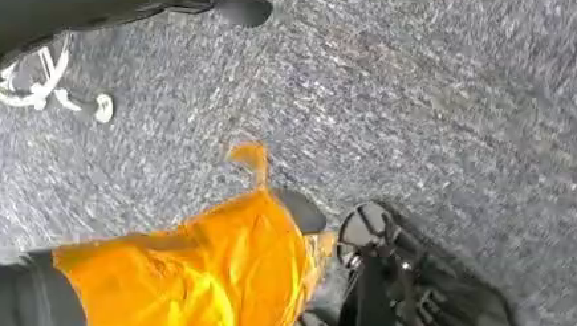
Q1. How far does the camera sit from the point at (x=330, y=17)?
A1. The camera is 71.7 cm from the point at (x=330, y=17).

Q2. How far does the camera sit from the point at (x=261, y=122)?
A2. The camera is 79.7 cm from the point at (x=261, y=122).

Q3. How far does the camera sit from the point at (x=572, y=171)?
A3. The camera is 55.3 cm from the point at (x=572, y=171).

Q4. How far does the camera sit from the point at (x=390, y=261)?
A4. The camera is 64.5 cm from the point at (x=390, y=261).

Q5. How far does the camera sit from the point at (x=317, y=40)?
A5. The camera is 73.1 cm from the point at (x=317, y=40).

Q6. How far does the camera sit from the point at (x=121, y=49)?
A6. The camera is 96.0 cm from the point at (x=121, y=49).

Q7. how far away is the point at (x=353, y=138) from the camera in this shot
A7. 70.9 cm, roughly.

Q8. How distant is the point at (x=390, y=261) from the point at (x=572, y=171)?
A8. Roughly 22.1 cm.

